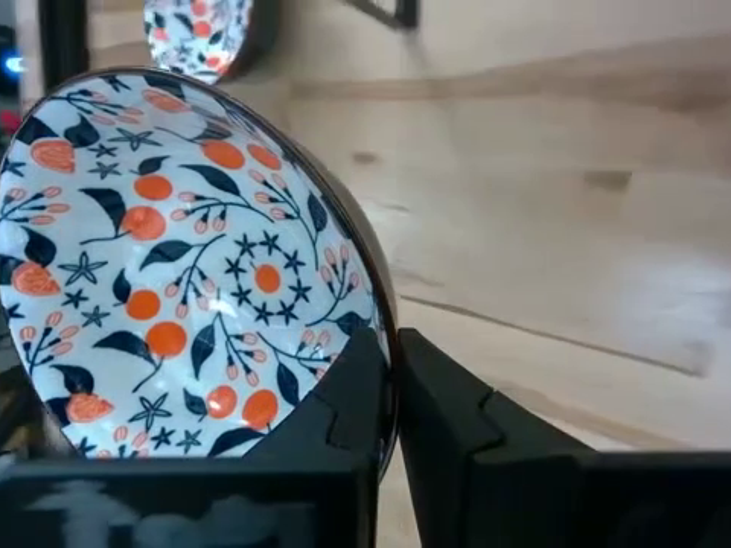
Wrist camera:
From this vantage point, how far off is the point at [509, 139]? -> The depth is 26.5 cm.
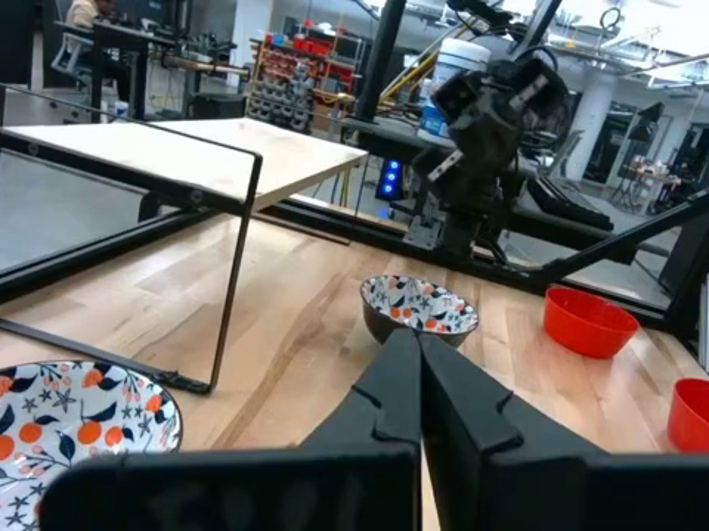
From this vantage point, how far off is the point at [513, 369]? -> The depth is 63.8 cm.
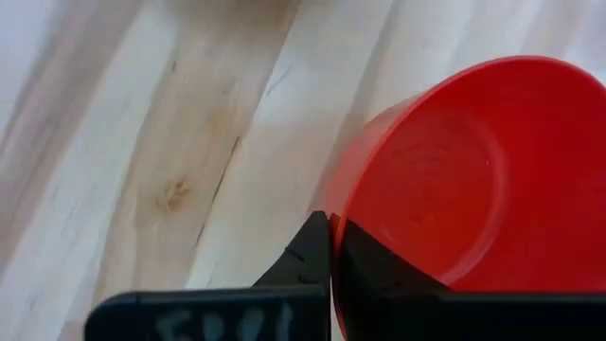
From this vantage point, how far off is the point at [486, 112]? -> The depth is 13.2 cm.
